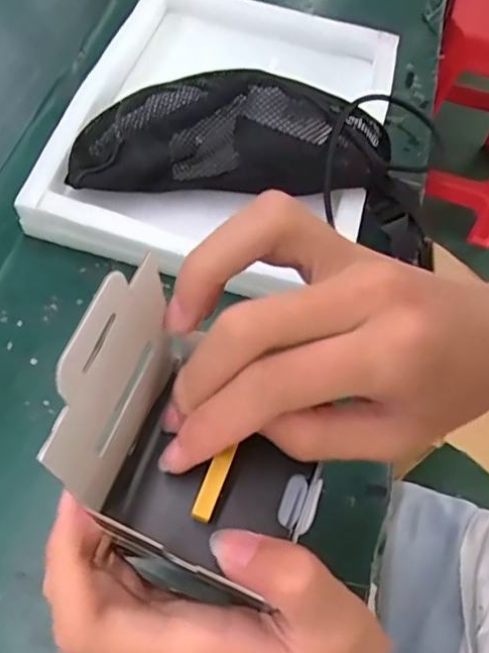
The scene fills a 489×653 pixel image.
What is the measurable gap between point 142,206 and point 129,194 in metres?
0.018

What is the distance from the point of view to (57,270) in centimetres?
50.3

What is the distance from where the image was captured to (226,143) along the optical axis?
494mm

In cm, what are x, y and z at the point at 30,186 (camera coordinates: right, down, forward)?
(-18.5, -12.1, 49.0)

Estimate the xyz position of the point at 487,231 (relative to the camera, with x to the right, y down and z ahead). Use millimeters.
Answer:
(626, -245, 1491)

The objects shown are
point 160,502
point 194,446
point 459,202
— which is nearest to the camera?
point 194,446

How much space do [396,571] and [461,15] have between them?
1.179 meters

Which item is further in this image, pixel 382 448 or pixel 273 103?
pixel 273 103

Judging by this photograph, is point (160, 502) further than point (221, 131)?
No

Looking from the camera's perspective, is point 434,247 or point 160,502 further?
point 434,247

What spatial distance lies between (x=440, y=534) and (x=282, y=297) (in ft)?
1.287

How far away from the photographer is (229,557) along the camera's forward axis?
0.203m

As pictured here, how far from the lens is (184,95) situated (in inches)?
19.71

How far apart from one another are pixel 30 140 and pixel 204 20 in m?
0.262

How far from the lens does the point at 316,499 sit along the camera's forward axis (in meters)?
0.219

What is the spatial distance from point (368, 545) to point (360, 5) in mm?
872

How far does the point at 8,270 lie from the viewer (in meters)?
0.489

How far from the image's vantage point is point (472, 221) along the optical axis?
1.456 metres

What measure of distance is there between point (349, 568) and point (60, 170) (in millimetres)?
396

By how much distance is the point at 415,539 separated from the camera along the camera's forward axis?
1.613 ft

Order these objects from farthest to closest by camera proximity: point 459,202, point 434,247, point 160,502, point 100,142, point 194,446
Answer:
point 459,202, point 434,247, point 100,142, point 160,502, point 194,446

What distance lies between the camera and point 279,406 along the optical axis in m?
0.195

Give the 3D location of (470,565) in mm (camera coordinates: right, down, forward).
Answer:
(185, 196, 478)
